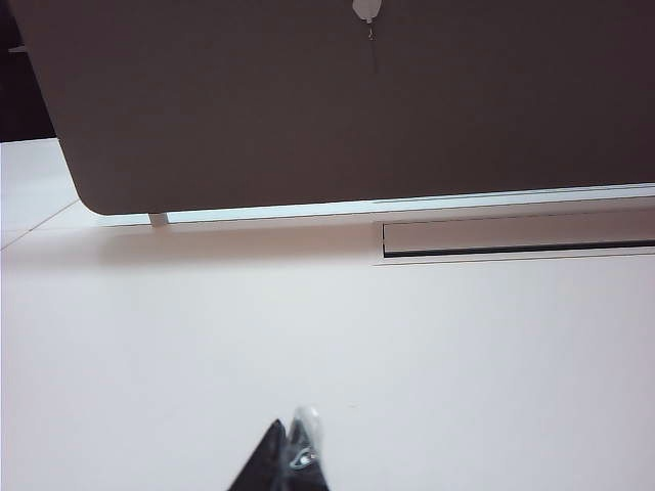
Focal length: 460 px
From the camera's point of view, is point column 349, row 63 more than 120 cm away? (yes/no) Answer: no
What's the depth of point column 316, row 87 in this frame (cm)? No need to be exact. Answer: roughly 55 cm
How do point column 12, row 442 and point column 64, row 282 compare, which is closer to the camera? Answer: point column 12, row 442
At what distance from the camera does point column 313, row 454 appear (cm)? No need to be exact. Answer: roughly 28 cm
